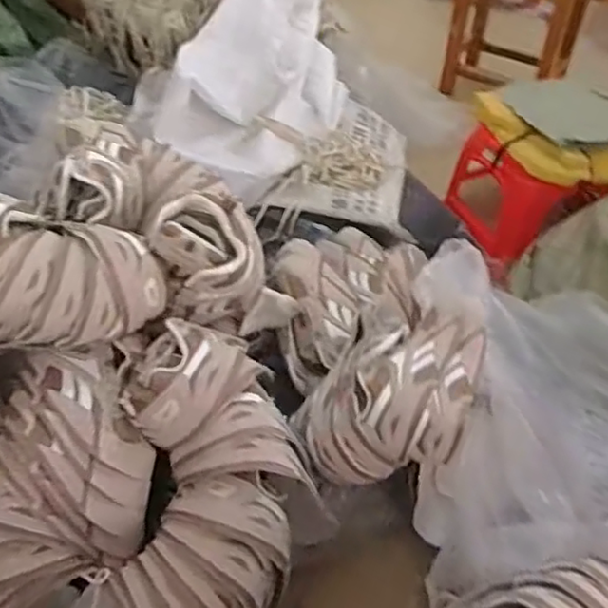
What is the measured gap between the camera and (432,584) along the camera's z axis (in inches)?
35.04

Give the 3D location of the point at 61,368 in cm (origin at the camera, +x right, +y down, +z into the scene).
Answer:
(-30.1, 7.9, 78.5)

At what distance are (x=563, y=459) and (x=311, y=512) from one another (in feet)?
1.16

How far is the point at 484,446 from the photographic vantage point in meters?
0.89

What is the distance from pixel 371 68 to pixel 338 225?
790mm

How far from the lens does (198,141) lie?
129.2 centimetres

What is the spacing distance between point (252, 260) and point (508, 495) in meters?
0.47

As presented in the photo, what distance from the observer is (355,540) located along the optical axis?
0.96 m

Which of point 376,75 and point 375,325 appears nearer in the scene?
point 375,325

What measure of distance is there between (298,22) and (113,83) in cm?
50.5

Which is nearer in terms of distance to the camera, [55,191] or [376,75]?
[55,191]

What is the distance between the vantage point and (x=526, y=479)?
0.86 m

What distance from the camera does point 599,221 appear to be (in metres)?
1.09

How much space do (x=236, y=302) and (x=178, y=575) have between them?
34.6 centimetres

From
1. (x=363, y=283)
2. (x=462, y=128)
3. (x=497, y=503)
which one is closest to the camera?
(x=497, y=503)

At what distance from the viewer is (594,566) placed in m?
0.59

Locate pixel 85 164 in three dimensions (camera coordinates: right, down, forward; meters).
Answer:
(-0.310, -0.198, 0.884)

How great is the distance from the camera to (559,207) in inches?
57.29

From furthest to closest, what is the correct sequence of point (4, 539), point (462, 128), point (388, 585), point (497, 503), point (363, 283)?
point (462, 128), point (363, 283), point (388, 585), point (497, 503), point (4, 539)

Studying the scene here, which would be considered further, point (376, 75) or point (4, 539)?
point (376, 75)

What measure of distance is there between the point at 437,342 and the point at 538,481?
0.766ft

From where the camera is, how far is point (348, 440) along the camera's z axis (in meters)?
0.82

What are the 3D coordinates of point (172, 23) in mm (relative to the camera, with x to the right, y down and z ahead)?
(-338, -723, 1588)
